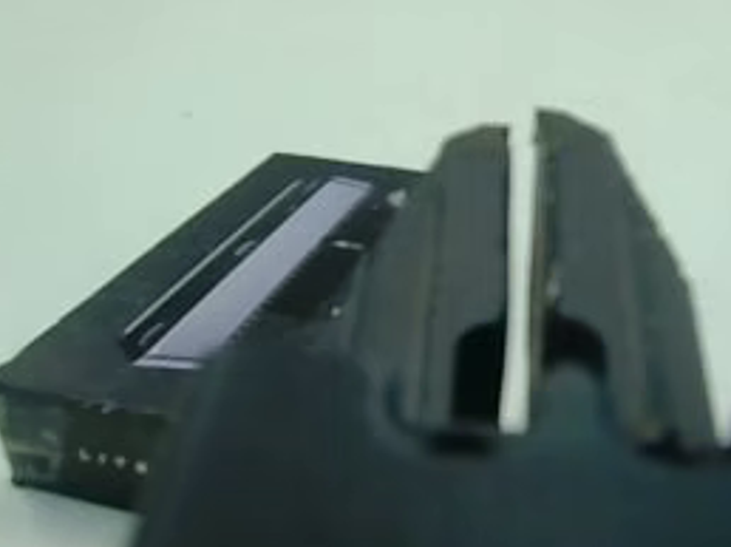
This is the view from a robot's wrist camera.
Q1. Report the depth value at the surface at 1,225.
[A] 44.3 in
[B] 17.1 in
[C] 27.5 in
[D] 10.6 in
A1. [D]

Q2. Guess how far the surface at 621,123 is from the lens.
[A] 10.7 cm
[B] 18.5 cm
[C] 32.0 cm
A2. [C]

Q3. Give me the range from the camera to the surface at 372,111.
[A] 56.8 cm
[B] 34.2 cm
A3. [B]

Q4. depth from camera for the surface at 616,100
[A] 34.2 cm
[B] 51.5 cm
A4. [A]

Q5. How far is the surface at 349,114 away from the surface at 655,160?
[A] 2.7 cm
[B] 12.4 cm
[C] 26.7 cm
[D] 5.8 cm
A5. [B]

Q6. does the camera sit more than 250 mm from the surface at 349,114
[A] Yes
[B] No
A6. [A]

